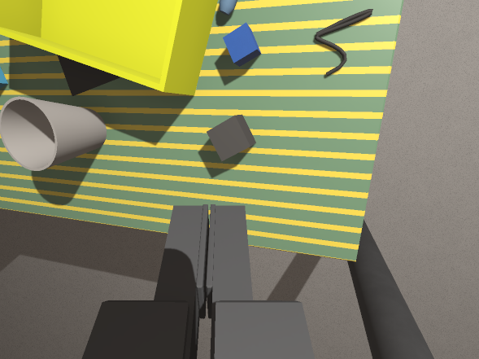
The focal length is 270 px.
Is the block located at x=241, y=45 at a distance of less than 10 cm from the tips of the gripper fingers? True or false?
False

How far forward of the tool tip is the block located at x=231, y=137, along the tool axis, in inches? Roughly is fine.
8 in in the pointing direction.

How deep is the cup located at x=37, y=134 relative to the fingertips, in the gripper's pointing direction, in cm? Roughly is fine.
26 cm forward.

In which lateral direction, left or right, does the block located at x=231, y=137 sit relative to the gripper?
Right, I think.

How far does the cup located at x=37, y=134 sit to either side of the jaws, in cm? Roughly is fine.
24 cm to the left or so.

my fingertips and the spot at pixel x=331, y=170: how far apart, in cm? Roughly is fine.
It measures 27 cm.

